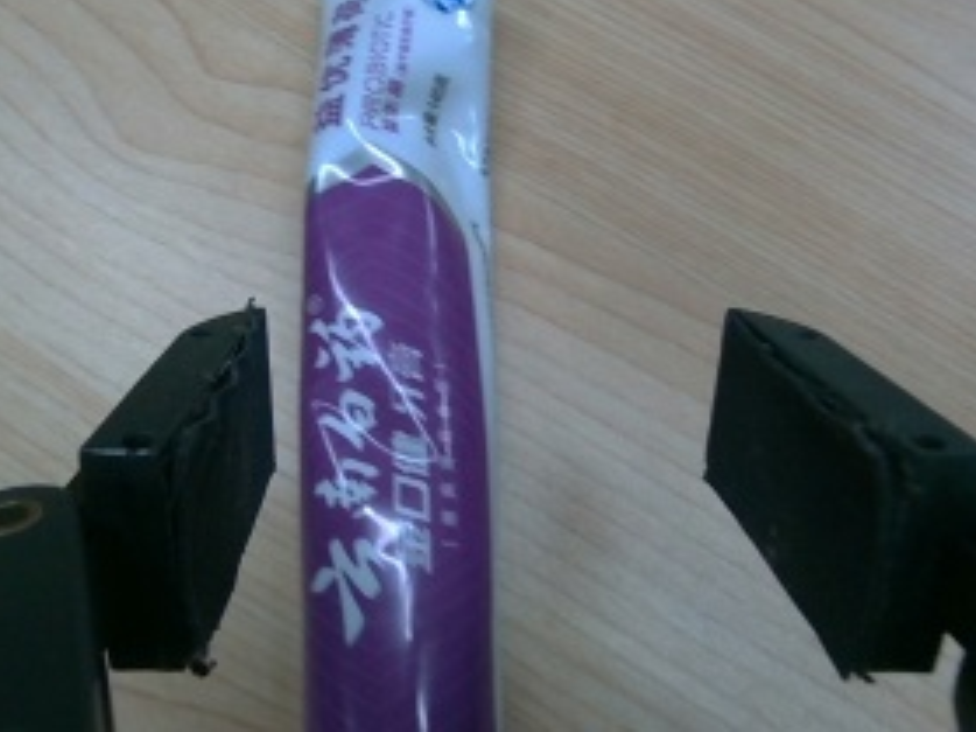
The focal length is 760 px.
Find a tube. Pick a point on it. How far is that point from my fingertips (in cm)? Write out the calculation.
Where the fingertips would meet: at (489, 355), depth ≈ 11.2 cm
Tube: at (397, 418), depth ≈ 12.6 cm
Ahead = object depth - fingertip depth = 12.6 - 11.2 = 1.4 cm
Right of the fingertips ≈ -1.4 cm
Down from the fingertips ≈ 1.1 cm
Total distance = √(ahead² + right² + down²) = √(1.4² + (-1.4)² + 1.1²) = 2.3 cm
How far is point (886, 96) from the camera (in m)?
0.184
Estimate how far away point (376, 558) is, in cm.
11.7
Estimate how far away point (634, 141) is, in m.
0.176
